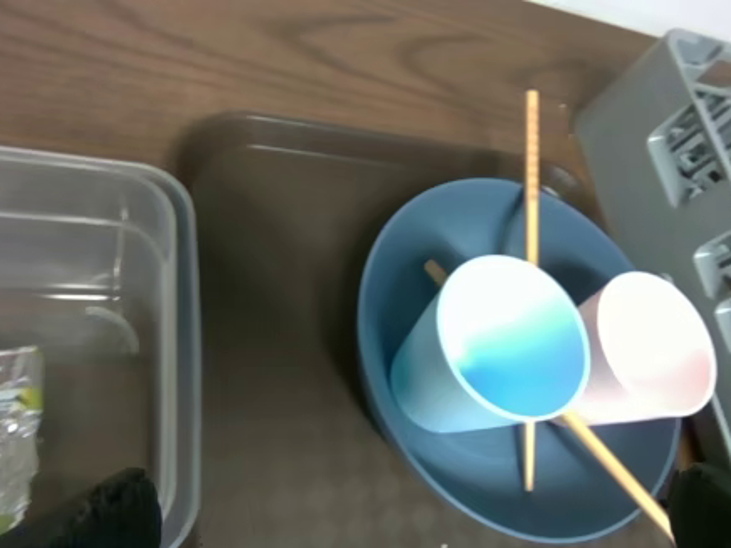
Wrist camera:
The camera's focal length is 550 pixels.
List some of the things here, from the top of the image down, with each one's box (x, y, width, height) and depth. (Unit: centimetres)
- wooden chopstick: [523, 90, 17, 403], 32.2 cm
- blue plate: [357, 179, 322, 364], 29.1 cm
- light blue cup: [391, 255, 199, 177], 29.1 cm
- pink cup: [570, 271, 148, 153], 29.9 cm
- wooden chopstick: [562, 411, 112, 130], 25.8 cm

